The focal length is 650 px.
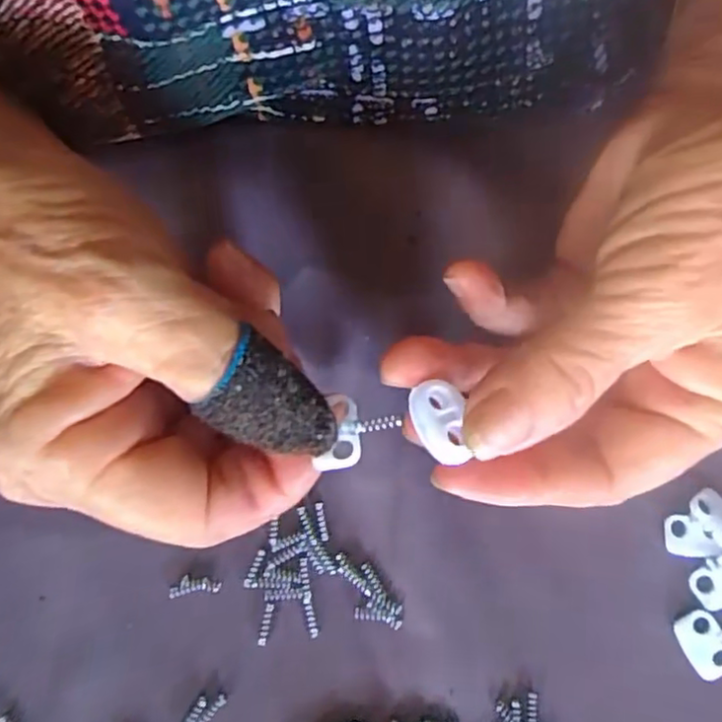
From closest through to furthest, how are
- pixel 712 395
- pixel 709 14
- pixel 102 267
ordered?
1. pixel 102 267
2. pixel 712 395
3. pixel 709 14

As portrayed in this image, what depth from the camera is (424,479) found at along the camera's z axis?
0.196 m

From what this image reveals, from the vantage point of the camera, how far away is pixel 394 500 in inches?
7.78

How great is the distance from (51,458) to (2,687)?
99 millimetres

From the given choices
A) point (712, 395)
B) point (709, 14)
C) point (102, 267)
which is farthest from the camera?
point (709, 14)

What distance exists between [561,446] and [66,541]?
14.6cm

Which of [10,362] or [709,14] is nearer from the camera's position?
[10,362]

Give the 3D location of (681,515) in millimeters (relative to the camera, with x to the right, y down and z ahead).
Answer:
(100, 48, 203)

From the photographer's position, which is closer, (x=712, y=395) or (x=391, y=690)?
(x=712, y=395)

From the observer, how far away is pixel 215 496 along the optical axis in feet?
0.492

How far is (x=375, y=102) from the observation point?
0.702ft

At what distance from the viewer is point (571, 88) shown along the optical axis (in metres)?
0.214

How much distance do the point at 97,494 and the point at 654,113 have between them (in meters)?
0.166

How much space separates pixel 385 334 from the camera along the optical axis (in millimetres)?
206

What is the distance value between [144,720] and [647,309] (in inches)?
6.95

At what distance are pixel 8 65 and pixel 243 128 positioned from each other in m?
0.075

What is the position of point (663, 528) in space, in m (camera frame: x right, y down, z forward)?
(0.094, 0.052, 0.203)

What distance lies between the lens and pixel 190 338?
5.32 inches

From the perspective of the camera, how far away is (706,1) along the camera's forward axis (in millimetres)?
188

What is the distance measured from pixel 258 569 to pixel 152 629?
0.116 ft

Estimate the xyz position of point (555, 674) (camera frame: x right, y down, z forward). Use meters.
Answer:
(0.058, 0.093, 0.193)

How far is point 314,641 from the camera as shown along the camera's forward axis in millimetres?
193

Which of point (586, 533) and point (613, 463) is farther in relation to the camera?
point (586, 533)
